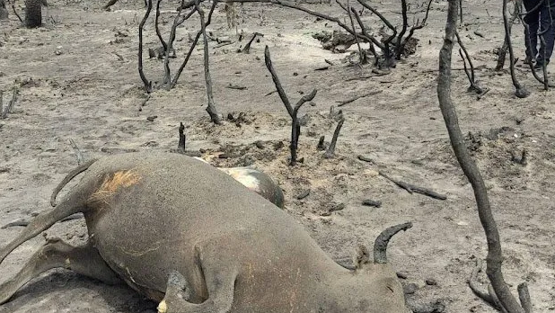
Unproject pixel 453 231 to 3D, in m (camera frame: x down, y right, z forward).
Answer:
(0.39, 0.92, 3.21)

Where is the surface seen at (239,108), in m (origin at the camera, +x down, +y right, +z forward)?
(-0.48, -0.38, 6.06)

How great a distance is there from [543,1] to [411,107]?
167cm

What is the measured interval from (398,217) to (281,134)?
5.54ft

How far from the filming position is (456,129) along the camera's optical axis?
179cm

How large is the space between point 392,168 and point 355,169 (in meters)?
0.31

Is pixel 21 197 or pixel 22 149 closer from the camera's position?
pixel 21 197

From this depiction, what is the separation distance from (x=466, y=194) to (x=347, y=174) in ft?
2.41

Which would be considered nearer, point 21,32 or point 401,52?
point 401,52

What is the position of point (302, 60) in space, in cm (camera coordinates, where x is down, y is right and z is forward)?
(-126, 33, 795)

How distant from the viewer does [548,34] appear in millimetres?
6005

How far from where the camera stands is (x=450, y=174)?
4.02 metres

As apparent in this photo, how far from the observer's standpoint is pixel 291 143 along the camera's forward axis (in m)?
4.07

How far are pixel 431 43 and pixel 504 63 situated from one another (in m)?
2.20

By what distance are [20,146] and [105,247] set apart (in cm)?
278

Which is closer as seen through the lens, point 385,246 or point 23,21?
point 385,246

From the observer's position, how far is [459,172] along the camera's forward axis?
405 centimetres

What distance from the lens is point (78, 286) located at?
2.67 meters

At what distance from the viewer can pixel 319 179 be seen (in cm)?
385

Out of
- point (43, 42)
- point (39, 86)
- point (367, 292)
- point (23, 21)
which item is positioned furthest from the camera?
point (23, 21)

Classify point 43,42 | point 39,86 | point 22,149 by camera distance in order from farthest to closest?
1. point 43,42
2. point 39,86
3. point 22,149

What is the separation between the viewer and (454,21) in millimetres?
1660

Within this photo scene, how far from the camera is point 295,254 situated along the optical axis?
219 cm
